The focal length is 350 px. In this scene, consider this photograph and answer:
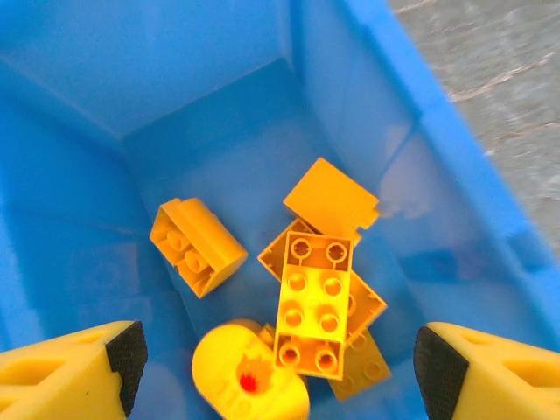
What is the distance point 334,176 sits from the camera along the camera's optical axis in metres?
0.18

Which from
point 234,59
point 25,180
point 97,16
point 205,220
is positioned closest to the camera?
point 25,180

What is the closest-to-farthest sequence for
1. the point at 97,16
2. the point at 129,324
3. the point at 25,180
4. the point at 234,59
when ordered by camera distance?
the point at 129,324 < the point at 25,180 < the point at 97,16 < the point at 234,59

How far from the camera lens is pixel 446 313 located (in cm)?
15.9

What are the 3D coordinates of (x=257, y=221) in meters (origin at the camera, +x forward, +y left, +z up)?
(0.213, 0.011, -0.007)

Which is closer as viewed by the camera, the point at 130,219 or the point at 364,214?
the point at 364,214

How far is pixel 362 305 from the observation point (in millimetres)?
176

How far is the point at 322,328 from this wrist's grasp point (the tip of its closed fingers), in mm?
66

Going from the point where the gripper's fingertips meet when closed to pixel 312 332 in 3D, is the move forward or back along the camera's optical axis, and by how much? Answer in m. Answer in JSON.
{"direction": "forward", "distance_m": 0.062}

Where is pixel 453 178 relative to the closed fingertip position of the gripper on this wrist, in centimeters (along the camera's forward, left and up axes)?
(0.9, -5.2, 4.4)

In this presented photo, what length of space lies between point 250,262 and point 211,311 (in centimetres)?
3.8

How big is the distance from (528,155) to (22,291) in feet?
0.85

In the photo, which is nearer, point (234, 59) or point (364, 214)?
point (364, 214)

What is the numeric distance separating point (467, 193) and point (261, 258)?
11.2 centimetres

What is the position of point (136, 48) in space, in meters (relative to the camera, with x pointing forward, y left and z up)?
(0.172, 0.070, 0.082)

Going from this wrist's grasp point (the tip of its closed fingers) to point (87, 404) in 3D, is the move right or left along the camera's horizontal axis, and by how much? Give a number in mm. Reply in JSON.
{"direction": "left", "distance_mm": 38}

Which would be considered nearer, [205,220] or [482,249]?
[482,249]

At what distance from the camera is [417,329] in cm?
19.2

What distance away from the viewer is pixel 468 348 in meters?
0.07

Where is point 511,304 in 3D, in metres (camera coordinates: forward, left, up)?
(0.103, -0.071, -0.028)

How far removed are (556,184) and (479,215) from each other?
0.489 ft

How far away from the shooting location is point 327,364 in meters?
0.16

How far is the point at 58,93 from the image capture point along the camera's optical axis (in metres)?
0.17

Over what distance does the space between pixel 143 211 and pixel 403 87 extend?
0.558 feet

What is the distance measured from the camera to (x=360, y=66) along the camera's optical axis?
12.9 centimetres

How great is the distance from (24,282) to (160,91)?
0.14m

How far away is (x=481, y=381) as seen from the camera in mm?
65
